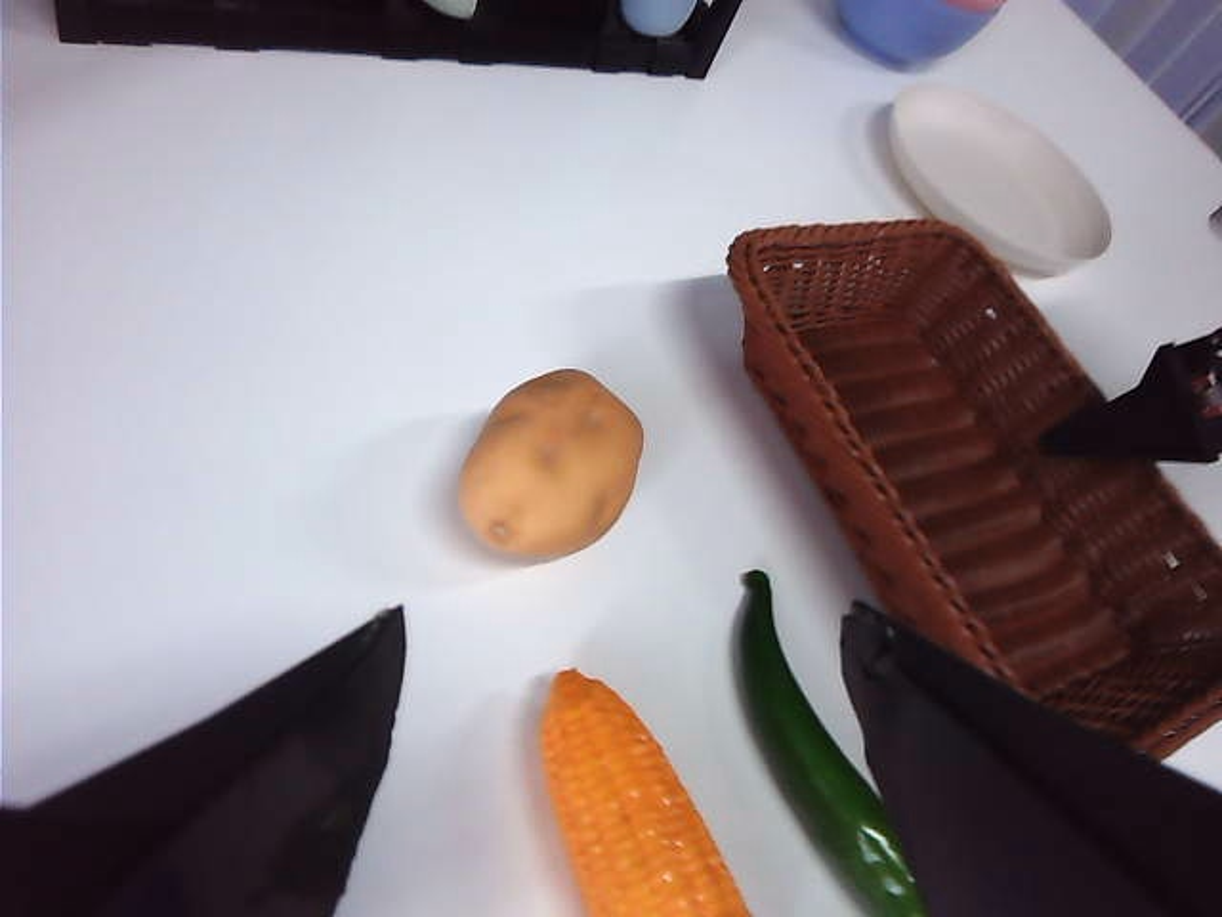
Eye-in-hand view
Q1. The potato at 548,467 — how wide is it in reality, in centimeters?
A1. Just about 6.4 cm.

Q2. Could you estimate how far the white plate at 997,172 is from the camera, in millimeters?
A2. The depth is 715 mm.

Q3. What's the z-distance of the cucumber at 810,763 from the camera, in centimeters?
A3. Looks like 33.0 cm.

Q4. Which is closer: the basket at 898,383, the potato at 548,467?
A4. Should be the potato.

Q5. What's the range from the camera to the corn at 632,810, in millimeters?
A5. The camera is 269 mm from the corn at 632,810.

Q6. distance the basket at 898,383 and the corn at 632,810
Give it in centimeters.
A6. Estimated: 31.1 cm.

